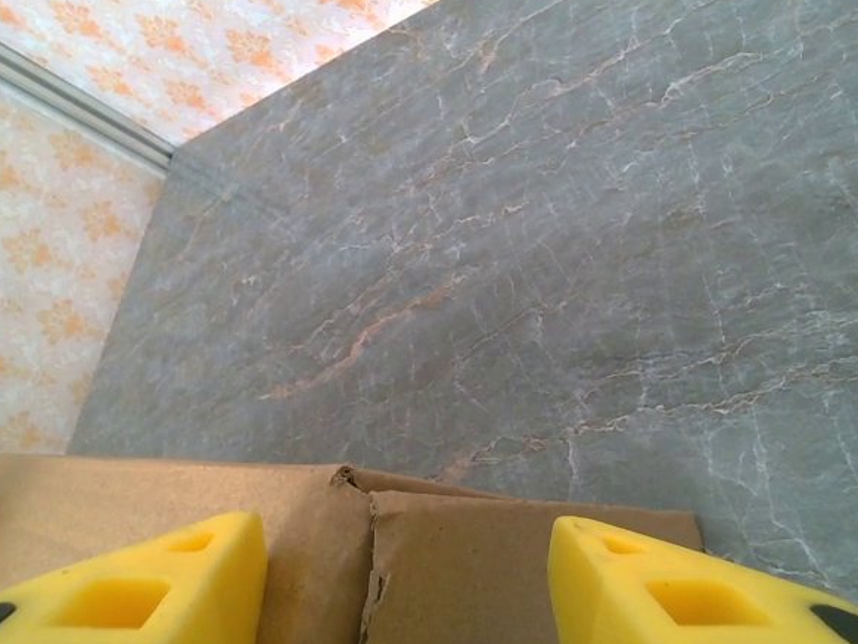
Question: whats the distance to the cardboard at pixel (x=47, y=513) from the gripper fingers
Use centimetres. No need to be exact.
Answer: about 13 centimetres

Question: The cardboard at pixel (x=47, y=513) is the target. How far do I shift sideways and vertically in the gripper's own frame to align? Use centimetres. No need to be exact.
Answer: left 11 centimetres, then down 5 centimetres

